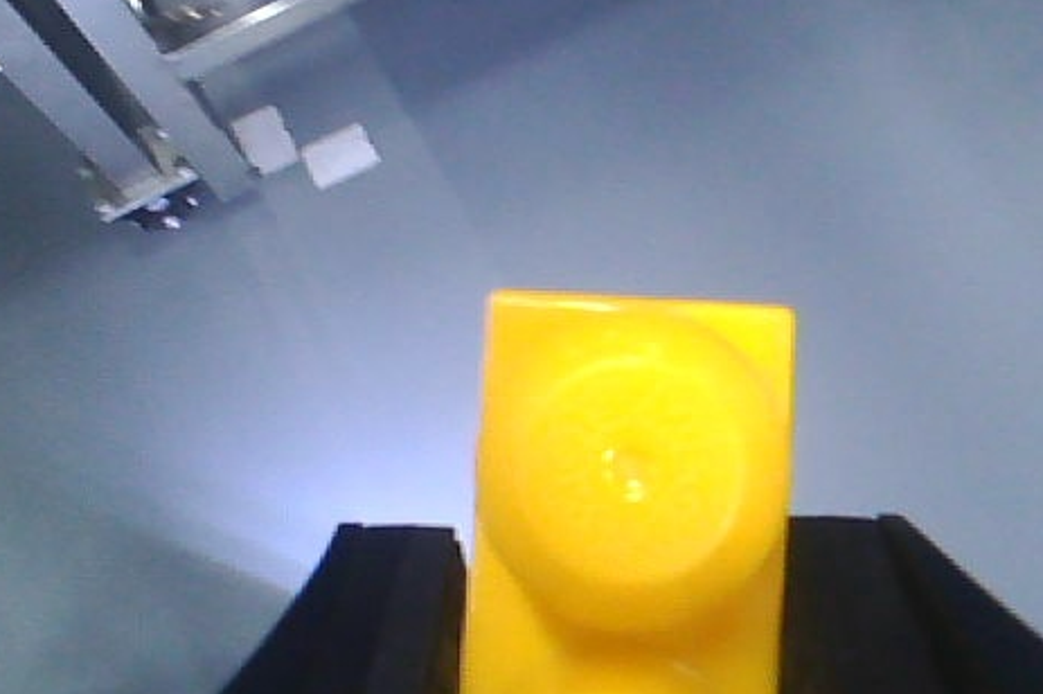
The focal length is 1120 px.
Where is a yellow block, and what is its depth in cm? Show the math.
Position in the image: (631, 456)
Edge pixels: (469, 585), (781, 602)
Size in pixels = sqrt((781 - 469)^2 + (602 - 585)^2) = 312 px
Real size: about 3.2 cm
Depth = focal length * real size / size in pixels = 1120 * 3.2 / 312 = 11.5 cm
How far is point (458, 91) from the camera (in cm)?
120.6
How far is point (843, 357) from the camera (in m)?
1.139
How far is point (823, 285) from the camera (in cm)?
116.1
